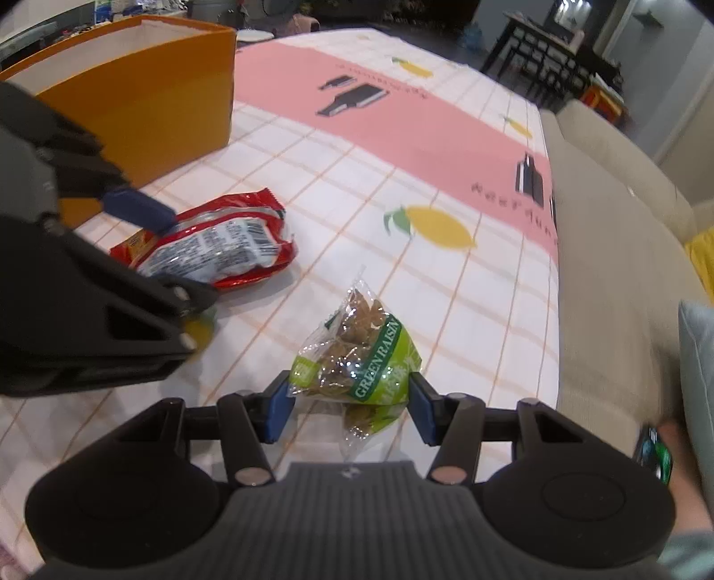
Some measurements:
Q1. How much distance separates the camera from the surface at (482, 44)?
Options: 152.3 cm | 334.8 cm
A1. 334.8 cm

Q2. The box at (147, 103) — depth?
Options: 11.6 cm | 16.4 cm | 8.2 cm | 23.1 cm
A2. 16.4 cm

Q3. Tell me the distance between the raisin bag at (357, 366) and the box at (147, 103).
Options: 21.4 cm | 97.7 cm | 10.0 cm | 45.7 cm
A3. 21.4 cm

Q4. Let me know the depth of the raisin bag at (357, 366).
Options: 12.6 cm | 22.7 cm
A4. 12.6 cm

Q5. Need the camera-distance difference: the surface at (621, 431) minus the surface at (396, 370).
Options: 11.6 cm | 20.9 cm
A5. 11.6 cm

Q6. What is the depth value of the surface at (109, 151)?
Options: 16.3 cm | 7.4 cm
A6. 16.3 cm

